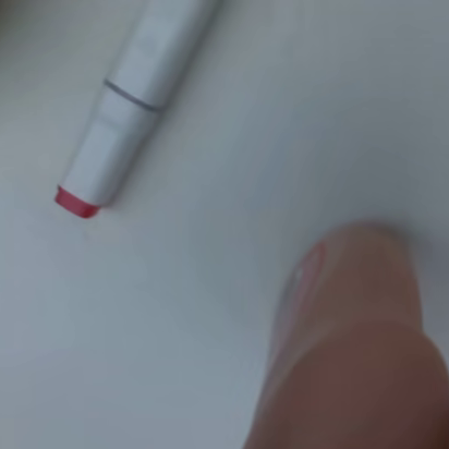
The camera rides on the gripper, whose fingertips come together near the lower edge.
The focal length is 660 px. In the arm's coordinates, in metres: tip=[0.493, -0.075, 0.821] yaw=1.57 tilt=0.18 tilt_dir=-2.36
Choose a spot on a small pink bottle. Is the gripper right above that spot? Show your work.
Small pink bottle: pixel (354, 381)
Spot straight below the gripper: (240, 429)
Offset right in the image ≈ 0.019 m
Offset up in the image ≈ 0.013 m
Image right, in the arm's axes = (cos(yaw), sin(yaw)) = (cos(1.57), sin(1.57)) = (0.001, 1.000)
Image up, in the arm's axes = (-sin(yaw), cos(yaw)) = (-1.000, 0.001)
Move = offset right × image right + offset up × image up = 0.019 × (0.001, 1.000) + 0.013 × (-1.000, 0.001) = (-0.013, 0.019) m
New position = tip + move = (0.493, -0.075) + (-0.013, 0.019) = (0.480, -0.056) m
Distance to move = √((-0.013)² + 0.019²) = 0.023 m
Lined up (within 0.02 m)? 0.023 ≥ 0.02, so no
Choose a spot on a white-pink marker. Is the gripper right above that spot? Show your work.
White-pink marker: pixel (142, 98)
Spot straight below the gripper: (240, 429)
Offset right in the image ≈ -0.032 m
Offset up in the image ≈ 0.056 m
Image right, in the arm's axes = (cos(yaw), sin(yaw)) = (cos(1.57), sin(1.57)) = (0.001, 1.000)
Image up, in the arm's axes = (-sin(yaw), cos(yaw)) = (-1.000, 0.001)
Move = offset right × image right + offset up × image up = -0.032 × (0.001, 1.000) + 0.056 × (-1.000, 0.001) = (-0.056, -0.032) m
New position = tip + move = (0.493, -0.075) + (-0.056, -0.032) = (0.437, -0.107) m
Distance to move = √((-0.056)² + (-0.032)²) = 0.064 m
Lined up (within 0.02 m)? 0.064 ≥ 0.02, so no
